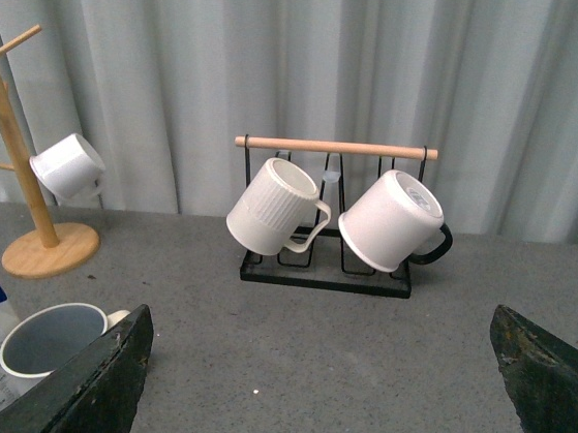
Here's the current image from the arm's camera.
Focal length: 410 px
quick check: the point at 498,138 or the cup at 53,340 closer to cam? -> cup at 53,340
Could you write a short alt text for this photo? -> White mugs on a rack and a wooden stand on a dark gray surface, with a light curtain behind them.
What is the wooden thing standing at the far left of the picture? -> It's a wooden stand with a mug hanging on it.
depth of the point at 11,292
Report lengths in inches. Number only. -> 20.9
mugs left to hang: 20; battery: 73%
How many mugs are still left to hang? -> There are 20 mugs left to hang.
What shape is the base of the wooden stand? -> The base of the wooden stand is round and flat.
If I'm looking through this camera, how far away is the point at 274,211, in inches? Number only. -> 18.9
